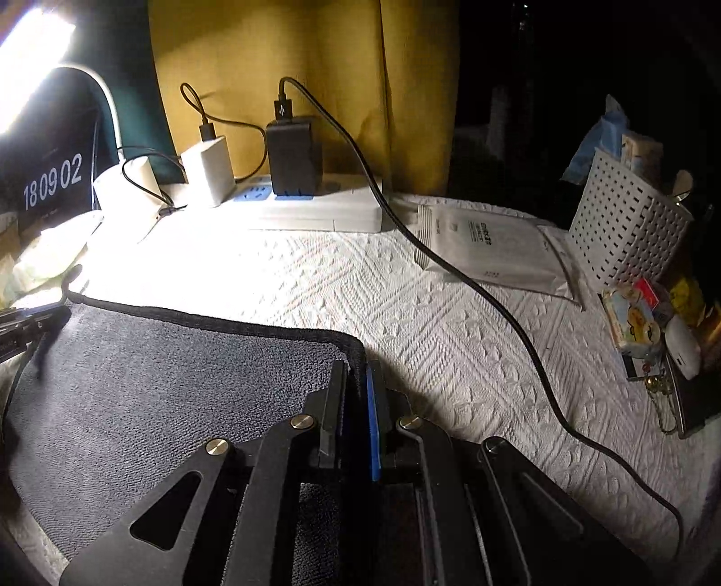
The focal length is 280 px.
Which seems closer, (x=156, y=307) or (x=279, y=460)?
(x=279, y=460)

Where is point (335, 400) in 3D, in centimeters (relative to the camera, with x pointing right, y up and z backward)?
(-0.7, -3.5, -8.6)

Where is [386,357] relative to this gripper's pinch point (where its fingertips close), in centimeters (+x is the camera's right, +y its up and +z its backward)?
(1.5, 0.2, -2.2)

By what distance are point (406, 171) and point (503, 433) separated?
0.813 ft

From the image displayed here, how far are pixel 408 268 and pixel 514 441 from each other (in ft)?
0.46

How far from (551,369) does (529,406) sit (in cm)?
3.4

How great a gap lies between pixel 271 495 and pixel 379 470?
1.09 inches

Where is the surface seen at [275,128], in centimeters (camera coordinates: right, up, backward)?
(-6.5, 12.9, -18.3)

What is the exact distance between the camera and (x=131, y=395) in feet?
0.37

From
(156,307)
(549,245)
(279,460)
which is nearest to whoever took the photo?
(279,460)

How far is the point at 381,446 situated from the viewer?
0.07m

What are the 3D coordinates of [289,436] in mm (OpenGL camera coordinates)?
(-18, -38, -66)

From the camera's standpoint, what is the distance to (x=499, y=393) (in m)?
0.13

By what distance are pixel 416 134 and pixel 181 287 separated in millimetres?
244

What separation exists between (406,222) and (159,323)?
217 mm

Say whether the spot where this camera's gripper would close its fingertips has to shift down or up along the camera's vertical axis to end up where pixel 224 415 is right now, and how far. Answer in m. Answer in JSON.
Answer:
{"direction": "down", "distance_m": 0.022}

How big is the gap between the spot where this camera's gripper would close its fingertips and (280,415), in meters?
0.04

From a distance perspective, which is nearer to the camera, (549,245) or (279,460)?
(279,460)

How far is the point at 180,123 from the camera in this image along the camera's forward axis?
23.4cm

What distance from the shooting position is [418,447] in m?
0.07

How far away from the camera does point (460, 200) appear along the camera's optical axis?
0.27 m

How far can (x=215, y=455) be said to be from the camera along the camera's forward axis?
5.6 cm

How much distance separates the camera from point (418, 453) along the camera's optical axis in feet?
0.21

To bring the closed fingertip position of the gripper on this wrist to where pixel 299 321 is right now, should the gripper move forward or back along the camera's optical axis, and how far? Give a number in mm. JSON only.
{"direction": "forward", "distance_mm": 38}

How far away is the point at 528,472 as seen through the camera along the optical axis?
4.8 centimetres

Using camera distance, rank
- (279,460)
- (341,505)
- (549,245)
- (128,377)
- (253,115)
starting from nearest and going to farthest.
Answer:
(279,460)
(341,505)
(128,377)
(549,245)
(253,115)

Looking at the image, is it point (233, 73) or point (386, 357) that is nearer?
point (386, 357)
